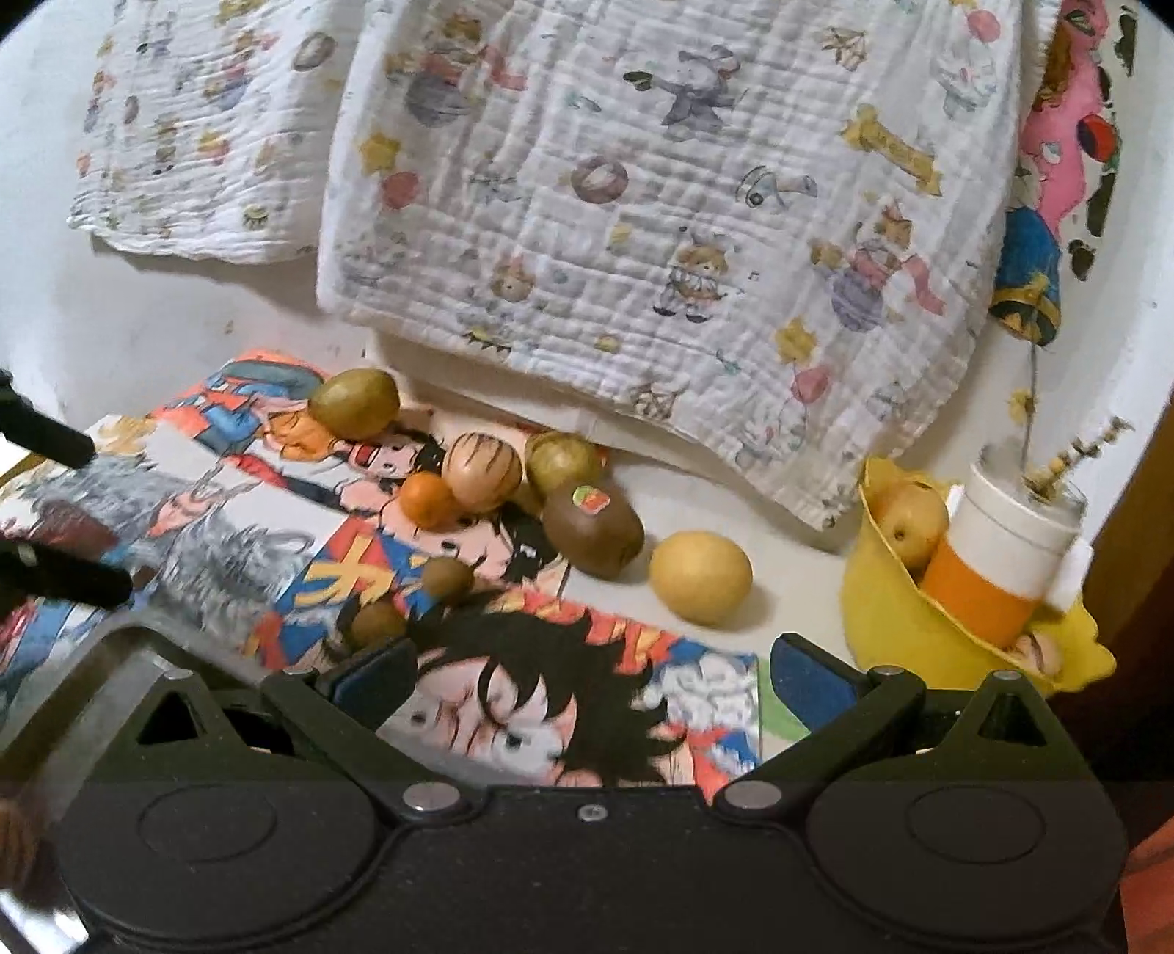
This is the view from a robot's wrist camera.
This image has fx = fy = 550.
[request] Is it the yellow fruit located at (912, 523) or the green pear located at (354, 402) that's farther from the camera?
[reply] My answer is the green pear.
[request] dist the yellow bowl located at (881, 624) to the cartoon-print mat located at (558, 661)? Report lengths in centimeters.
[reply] approx 18.8 centimeters
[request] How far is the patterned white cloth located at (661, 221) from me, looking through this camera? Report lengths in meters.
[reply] The patterned white cloth located at (661, 221) sits about 0.316 meters away.
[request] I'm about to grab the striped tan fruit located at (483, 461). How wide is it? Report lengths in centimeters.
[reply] About 5.1 centimeters.
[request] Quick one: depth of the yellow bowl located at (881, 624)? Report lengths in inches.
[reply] About 11.3 inches.
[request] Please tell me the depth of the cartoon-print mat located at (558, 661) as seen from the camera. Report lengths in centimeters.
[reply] 28.0 centimeters.
